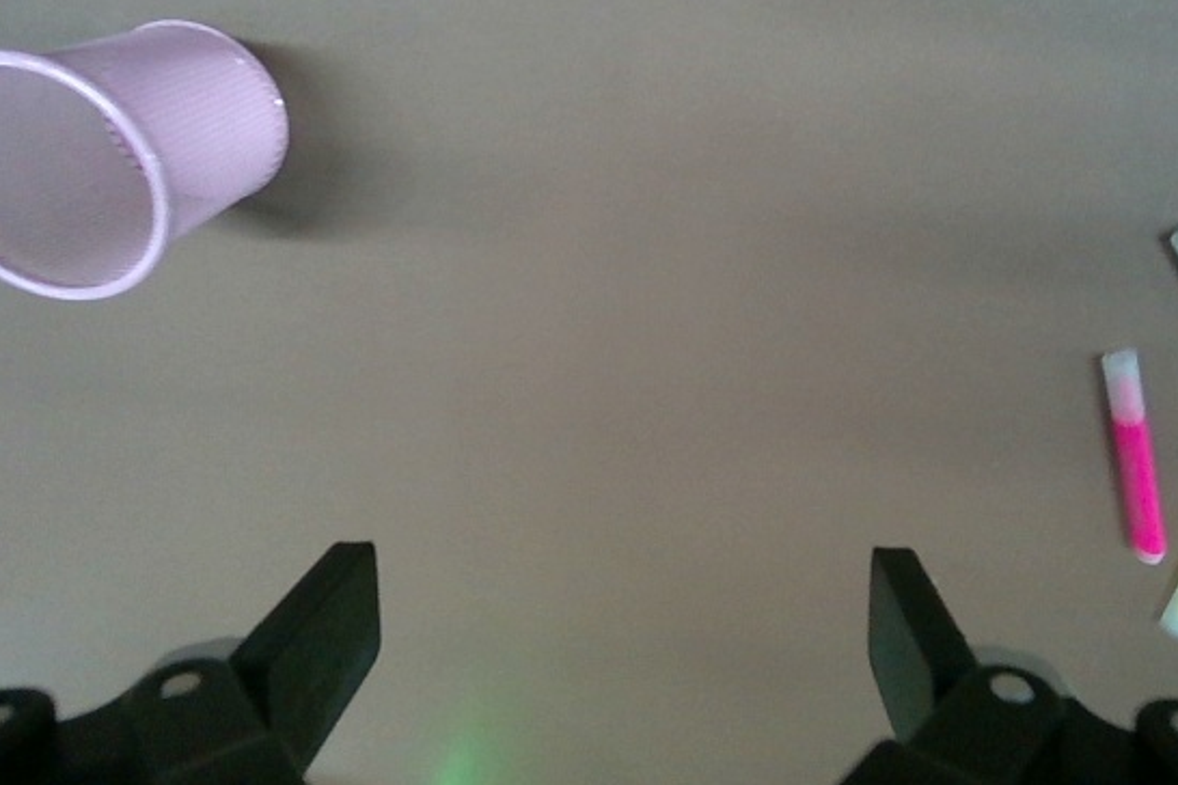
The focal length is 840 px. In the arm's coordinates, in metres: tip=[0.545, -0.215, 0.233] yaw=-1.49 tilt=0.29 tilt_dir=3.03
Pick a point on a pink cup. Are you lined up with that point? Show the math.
Pink cup: at (184, 104)
Spot straight below the gripper: (682, 229)
Gap right in the image: about -0.181 m
Gap up in the image: about 0.069 m
Image right, in the arm's axes = (cos(yaw), sin(yaw)) = (cos(-1.49), sin(-1.49)) = (0.081, -0.997)
Image up, in the arm's axes = (-sin(yaw), cos(yaw)) = (0.997, 0.081)
Move = gap right * image right + gap up * image up = -0.181 * (0.081, -0.997) + 0.069 * (0.997, 0.081) = (0.054, 0.186) m
Goal = tip + move = (0.545, -0.215) + (0.054, 0.186) = (0.599, -0.029) m
Distance to move = sqrt(0.054^2 + 0.186^2) = 0.194 m
Lined up (within 0.02 m)? 0.194 >= 0.02, so no
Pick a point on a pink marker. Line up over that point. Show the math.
Pink marker: at (1118, 367)
Spot straight below the gripper: (682, 229)
Gap right in the image: about 0.209 m
Gap up in the image: about -0.071 m
Image right, in the arm's axes = (cos(yaw), sin(yaw)) = (cos(-1.49), sin(-1.49)) = (0.081, -0.997)
Image up, in the arm's axes = (-sin(yaw), cos(yaw)) = (0.997, 0.081)
Move = gap right * image right + gap up * image up = 0.209 * (0.081, -0.997) + (-0.071) * (0.997, 0.081) = (-0.054, -0.214) m
Goal = tip + move = (0.545, -0.215) + (-0.054, -0.214) = (0.491, -0.429) m
Distance to move = sqrt((-0.054)^2 + (-0.214)^2) = 0.221 m
Already lined up (within 0.02 m)? 0.221 >= 0.02, so no
